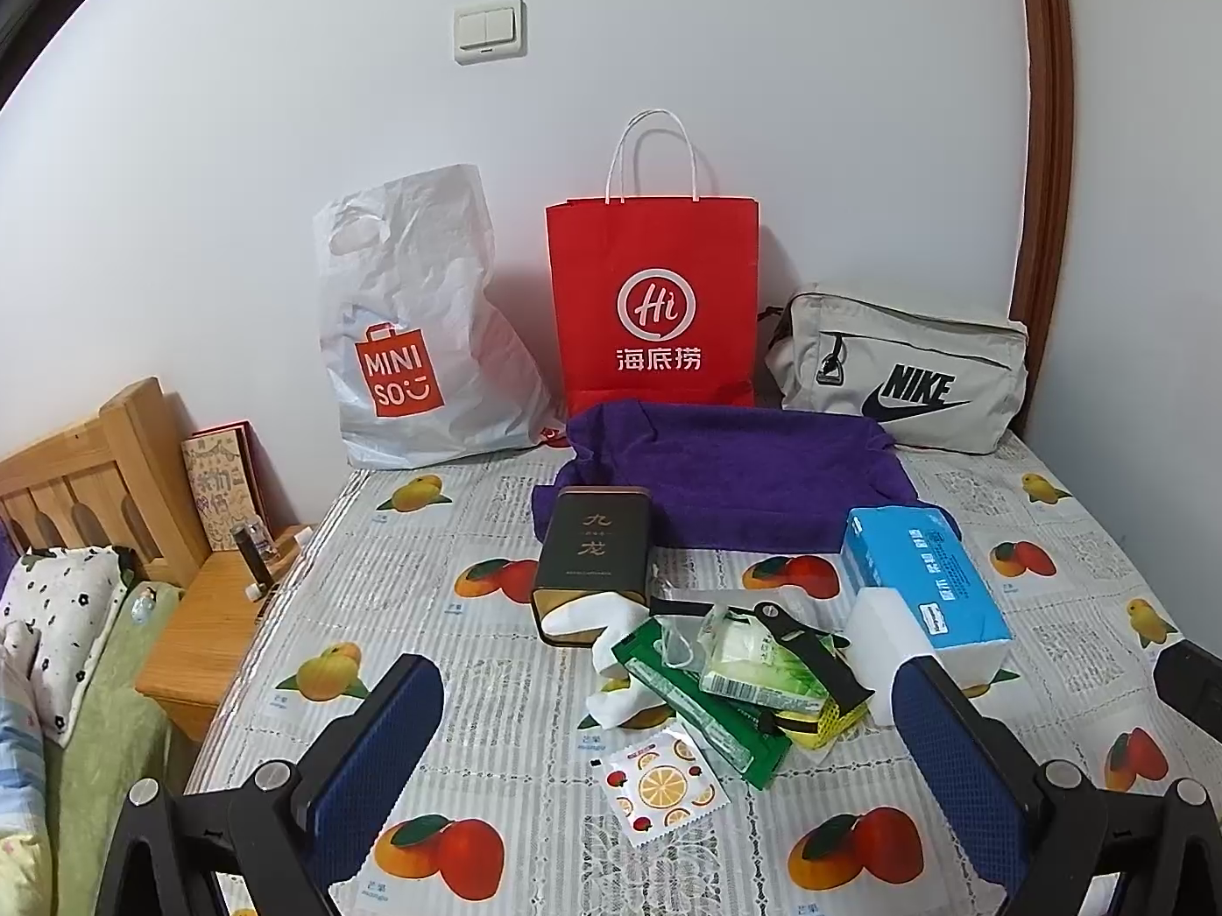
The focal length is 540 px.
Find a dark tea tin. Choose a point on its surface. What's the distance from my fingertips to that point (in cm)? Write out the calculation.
Where the fingertips would meet: pixel (668, 646), depth ≈ 13.1 cm
Dark tea tin: pixel (595, 562), depth ≈ 37.1 cm
Forward = object depth − fingertip depth = 37.1 − 13.1 = 24.0 cm
Right of the fingertips ≈ -5.1 cm
Down from the fingertips ≈ 0.5 cm
Distance = √(forward² + right² + down²) = √(24.0² + (-5.1)² + 0.5²) = 24.5 cm
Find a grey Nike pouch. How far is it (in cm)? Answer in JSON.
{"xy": [905, 375], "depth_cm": 59.0}
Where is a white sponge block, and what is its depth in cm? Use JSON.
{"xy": [879, 650], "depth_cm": 30.6}
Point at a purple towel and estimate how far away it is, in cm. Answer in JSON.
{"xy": [730, 475], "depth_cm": 56.7}
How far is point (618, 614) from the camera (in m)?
0.345
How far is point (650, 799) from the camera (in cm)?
29.0
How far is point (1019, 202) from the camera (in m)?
0.622
